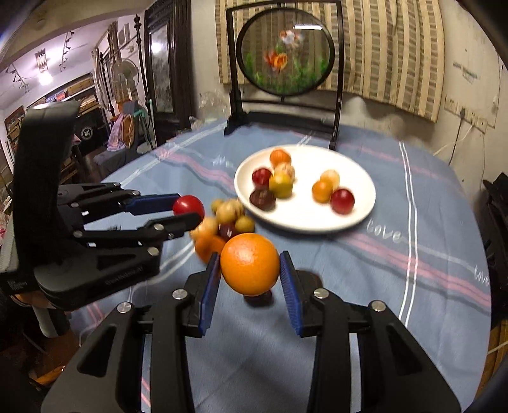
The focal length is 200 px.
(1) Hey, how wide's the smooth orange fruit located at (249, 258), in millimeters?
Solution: About 34 millimeters
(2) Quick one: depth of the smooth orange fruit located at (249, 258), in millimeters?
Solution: About 103 millimeters
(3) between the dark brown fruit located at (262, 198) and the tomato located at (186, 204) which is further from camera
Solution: The dark brown fruit
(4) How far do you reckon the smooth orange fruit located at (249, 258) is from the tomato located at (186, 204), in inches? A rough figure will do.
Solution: About 4 inches
